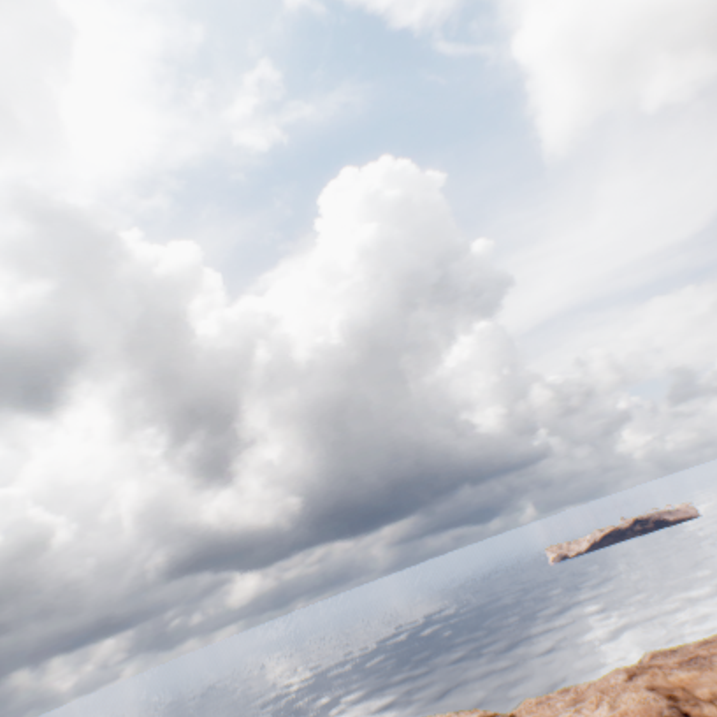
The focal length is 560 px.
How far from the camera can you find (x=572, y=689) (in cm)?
5015

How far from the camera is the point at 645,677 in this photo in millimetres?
41345

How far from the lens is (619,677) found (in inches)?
1651

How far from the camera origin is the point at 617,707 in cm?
3773

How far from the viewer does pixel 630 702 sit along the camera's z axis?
37.2 metres
